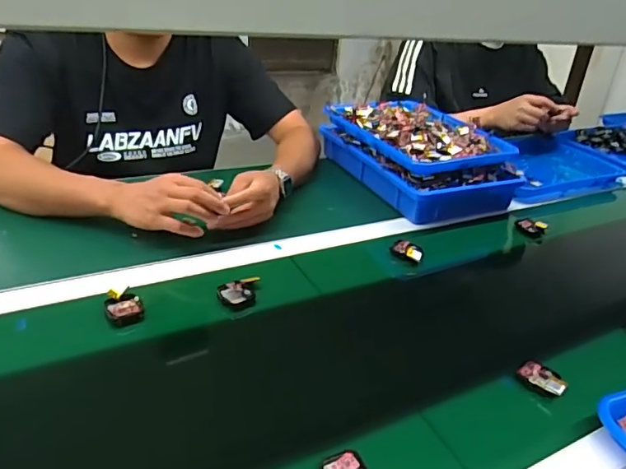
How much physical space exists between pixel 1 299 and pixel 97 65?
0.473 meters

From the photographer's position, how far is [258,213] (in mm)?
753

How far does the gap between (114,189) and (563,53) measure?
6.396 ft

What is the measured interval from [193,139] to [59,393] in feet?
1.658

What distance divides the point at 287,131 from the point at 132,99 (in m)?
0.289

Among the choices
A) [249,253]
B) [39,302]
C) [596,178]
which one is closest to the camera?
[39,302]

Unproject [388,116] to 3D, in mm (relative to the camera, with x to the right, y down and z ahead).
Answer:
(152, -236, 1006)

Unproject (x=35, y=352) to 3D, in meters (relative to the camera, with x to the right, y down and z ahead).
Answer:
(-0.293, 0.125, 0.555)

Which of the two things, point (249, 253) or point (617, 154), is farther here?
point (617, 154)

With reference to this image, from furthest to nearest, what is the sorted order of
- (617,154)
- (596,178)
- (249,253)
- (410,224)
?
(617,154)
(596,178)
(410,224)
(249,253)

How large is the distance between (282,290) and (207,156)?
1.612 feet

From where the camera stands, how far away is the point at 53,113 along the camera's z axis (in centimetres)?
88.6

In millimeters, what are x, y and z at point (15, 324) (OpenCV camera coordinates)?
(-319, 97, 565)

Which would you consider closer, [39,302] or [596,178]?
[39,302]

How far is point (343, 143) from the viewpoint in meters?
0.972

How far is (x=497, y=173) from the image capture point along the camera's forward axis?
0.876m

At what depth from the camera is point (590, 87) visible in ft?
7.432

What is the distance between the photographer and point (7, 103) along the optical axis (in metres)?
0.823

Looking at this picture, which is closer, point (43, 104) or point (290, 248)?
point (290, 248)

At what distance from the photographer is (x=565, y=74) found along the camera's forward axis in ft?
6.772

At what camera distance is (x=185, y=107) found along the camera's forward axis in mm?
986

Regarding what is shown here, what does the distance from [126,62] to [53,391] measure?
1.841 feet

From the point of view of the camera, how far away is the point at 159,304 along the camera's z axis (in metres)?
0.609
